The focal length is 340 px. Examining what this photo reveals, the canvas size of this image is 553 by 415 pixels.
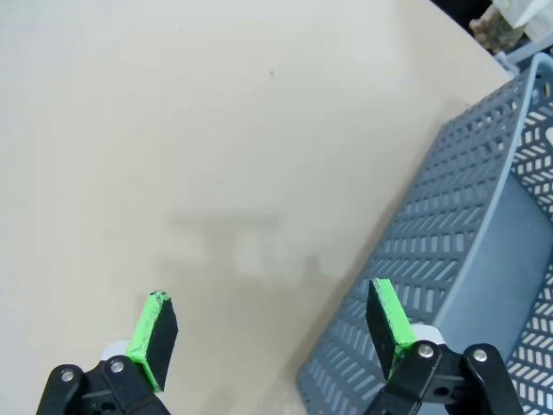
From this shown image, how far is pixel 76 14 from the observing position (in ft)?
0.788

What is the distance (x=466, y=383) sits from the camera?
0.080 m

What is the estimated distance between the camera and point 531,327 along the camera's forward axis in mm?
271

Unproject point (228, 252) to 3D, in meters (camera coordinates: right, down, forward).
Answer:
(-0.035, 0.032, 0.245)

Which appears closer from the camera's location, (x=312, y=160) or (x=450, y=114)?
(x=312, y=160)

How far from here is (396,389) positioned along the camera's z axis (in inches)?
2.95

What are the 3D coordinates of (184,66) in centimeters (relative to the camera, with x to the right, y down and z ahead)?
(-7.4, -11.3, 25.3)

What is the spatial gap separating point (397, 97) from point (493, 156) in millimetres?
134

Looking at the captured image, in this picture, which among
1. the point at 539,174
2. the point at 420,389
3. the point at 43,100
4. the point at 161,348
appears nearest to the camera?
the point at 420,389

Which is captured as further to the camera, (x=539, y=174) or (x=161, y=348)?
(x=539, y=174)

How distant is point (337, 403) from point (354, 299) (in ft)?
0.275

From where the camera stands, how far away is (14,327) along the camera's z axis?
20.7cm

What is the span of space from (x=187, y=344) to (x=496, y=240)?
29.1cm

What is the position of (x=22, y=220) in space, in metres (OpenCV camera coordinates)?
(-0.200, 0.008, 0.218)

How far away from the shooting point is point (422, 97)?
28.9cm

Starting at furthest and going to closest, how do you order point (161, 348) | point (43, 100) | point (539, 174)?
point (539, 174)
point (43, 100)
point (161, 348)

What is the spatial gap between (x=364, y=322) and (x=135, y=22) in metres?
0.294

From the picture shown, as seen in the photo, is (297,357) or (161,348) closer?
(161,348)

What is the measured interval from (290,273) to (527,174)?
0.840 feet

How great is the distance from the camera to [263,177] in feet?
0.835

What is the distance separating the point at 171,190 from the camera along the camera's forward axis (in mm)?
242

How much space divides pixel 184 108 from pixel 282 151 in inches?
3.23

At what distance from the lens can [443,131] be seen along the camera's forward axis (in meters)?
0.277
